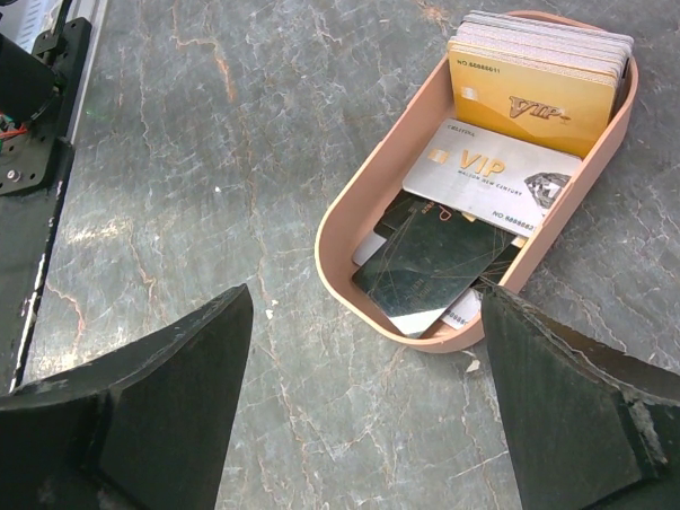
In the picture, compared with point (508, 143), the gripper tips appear lower.
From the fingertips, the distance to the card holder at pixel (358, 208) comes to 13 cm.
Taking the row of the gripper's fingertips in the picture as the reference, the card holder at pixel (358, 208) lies above it.
